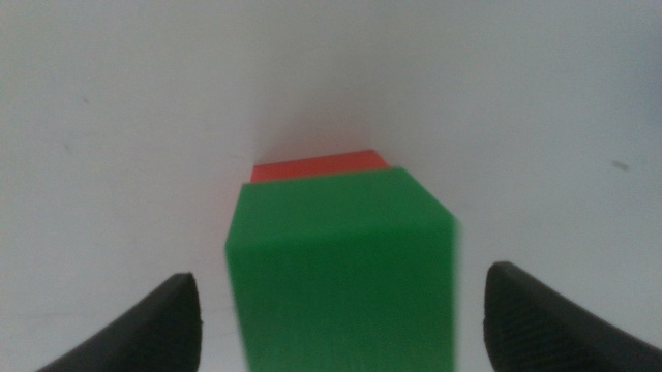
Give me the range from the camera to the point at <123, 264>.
Its depth is about 18.5 centimetres.
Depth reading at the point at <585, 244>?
I'd say 20.4 centimetres.
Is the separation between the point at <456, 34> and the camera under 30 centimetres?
yes
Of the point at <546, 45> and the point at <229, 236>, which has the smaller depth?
The point at <229, 236> is the nearer one.
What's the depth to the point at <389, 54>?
17.7 centimetres, roughly.
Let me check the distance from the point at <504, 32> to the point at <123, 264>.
I'd say 17.2 centimetres.
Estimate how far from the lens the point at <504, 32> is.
Roughly 17.9 centimetres.
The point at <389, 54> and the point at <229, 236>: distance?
About 9.2 centimetres, straight-line.
